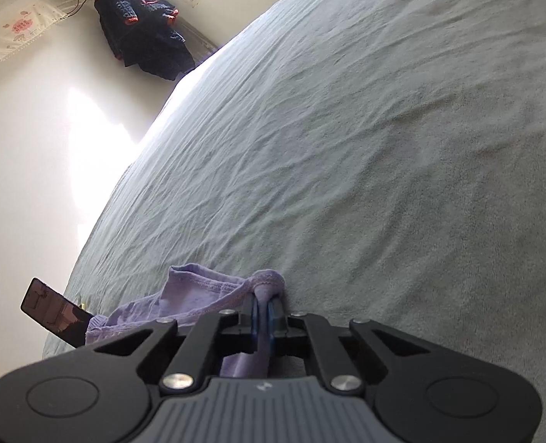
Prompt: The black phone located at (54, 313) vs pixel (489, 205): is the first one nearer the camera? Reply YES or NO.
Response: NO

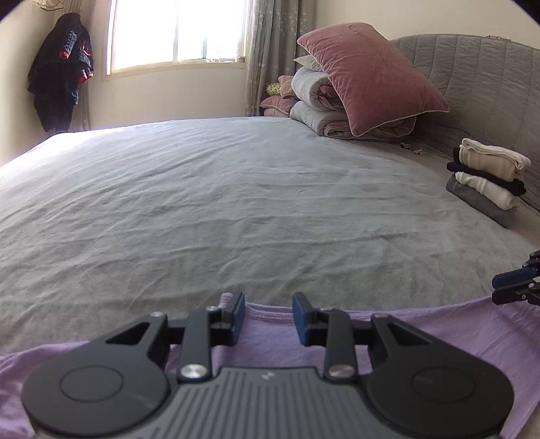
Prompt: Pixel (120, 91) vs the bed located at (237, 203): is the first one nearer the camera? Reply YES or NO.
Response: NO

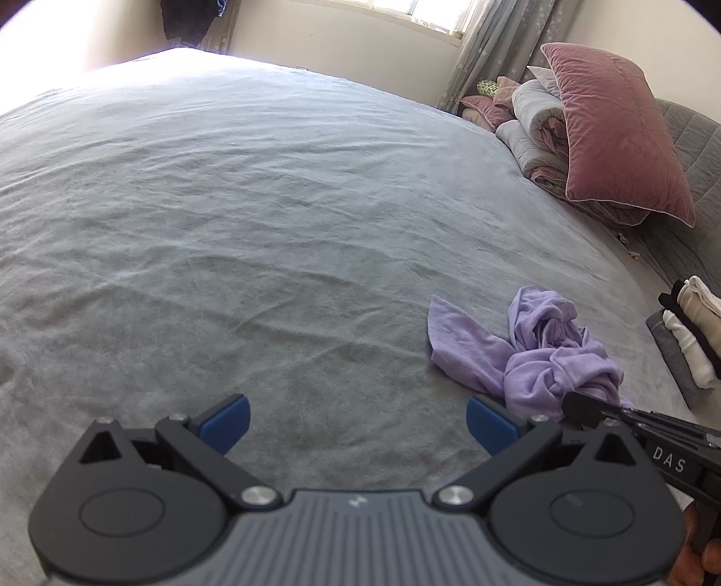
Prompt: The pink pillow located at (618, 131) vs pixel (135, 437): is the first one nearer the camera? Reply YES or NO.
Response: NO

